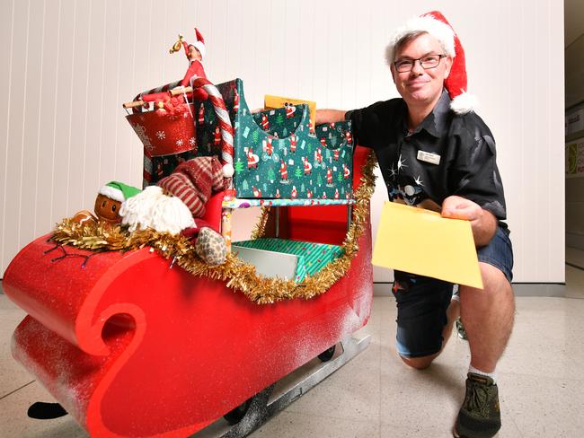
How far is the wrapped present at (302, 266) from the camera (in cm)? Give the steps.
Opposite edges: (232, 244), (339, 256)
Real size ≈ 31.6 cm
Size in the image = √((339 - 232)² + (256 - 244)²) = 108 px
Focal length ≈ 360 px
Depth = focal length · real size / size in the image = 360 · 31.6 / 108 = 105.3 cm
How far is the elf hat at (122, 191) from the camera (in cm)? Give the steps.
Opposite edges: (98, 192), (141, 190)
Real size ≈ 8.0 cm
Size in the image = √((141 - 98)² + (192 - 190)²) = 43 px
Depth = focal length · real size / size in the image = 360 · 8.0 / 43 = 67.0 cm
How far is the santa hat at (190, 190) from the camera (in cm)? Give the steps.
Opposite edges: (216, 157), (179, 199)
Real size ≈ 10.5 cm
Size in the image = √((216 - 179)² + (199 - 157)²) = 56 px
Depth = focal length · real size / size in the image = 360 · 10.5 / 56 = 67.5 cm
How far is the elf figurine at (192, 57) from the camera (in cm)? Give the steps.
Opposite edges: (181, 35), (183, 94)
Real size ≈ 14.2 cm
Size in the image = √((183 - 181)² + (94 - 35)²) = 59 px
Depth = focal length · real size / size in the image = 360 · 14.2 / 59 = 86.6 cm
